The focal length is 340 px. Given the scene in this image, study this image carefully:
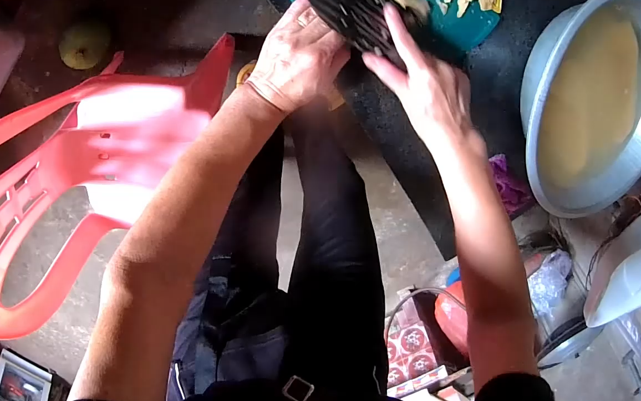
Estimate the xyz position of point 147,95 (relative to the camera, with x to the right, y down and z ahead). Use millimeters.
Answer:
(-325, -202, 567)

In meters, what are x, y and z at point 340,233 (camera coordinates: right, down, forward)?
(0.034, 0.057, 0.593)

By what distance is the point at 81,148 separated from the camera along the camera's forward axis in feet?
2.007

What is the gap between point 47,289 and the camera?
507 millimetres

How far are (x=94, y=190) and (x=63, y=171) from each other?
0.104m

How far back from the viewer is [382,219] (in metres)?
1.480

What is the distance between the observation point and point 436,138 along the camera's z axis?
33.0 centimetres

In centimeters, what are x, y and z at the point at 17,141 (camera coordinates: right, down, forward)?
(-114.1, -24.1, 89.7)

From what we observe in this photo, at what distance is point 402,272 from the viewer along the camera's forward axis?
5.562ft

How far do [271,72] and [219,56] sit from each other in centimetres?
51.5

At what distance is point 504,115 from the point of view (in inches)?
17.92

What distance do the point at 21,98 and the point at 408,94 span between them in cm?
134.9

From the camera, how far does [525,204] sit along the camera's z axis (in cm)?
52.0

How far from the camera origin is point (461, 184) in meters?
0.331

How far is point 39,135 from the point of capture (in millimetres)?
891
